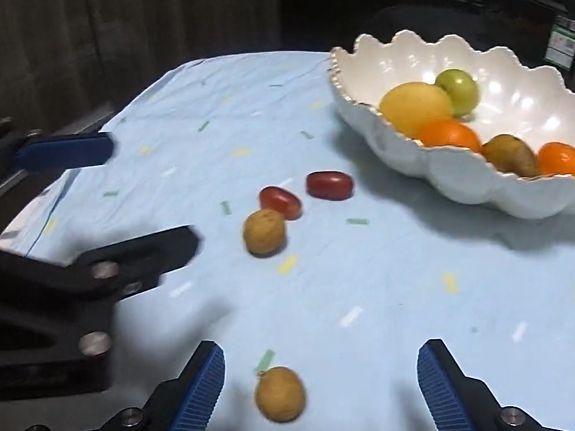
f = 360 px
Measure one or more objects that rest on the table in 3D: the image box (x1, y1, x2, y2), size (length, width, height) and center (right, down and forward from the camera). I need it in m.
- brown longan fruit: [255, 366, 306, 423], [0.021, 0.020, 0.016], [-0.004, 0.077, 0.137] m
- brown longan fruit: [243, 209, 287, 257], [0.023, 0.018, 0.019], [-0.013, 0.012, 0.206] m

